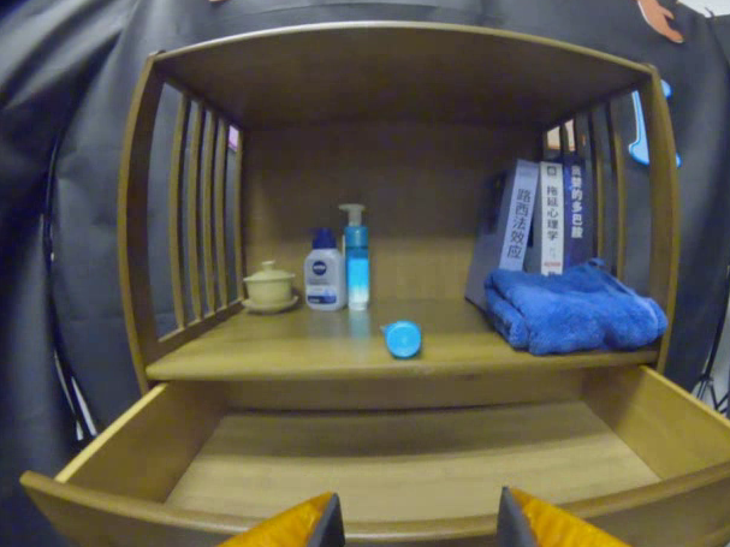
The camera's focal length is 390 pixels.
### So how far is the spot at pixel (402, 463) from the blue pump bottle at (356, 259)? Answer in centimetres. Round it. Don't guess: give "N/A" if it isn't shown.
37 cm

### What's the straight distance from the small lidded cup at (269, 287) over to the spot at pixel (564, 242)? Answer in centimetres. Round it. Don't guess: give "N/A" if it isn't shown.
44 cm

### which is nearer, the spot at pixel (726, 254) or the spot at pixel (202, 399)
the spot at pixel (202, 399)

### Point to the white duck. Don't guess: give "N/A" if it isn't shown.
N/A

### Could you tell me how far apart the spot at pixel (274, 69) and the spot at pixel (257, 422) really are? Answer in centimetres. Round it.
51 cm

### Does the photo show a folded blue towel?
yes

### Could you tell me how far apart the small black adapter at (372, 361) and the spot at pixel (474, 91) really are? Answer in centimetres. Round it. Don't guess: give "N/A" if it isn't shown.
N/A

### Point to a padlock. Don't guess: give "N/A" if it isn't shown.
N/A

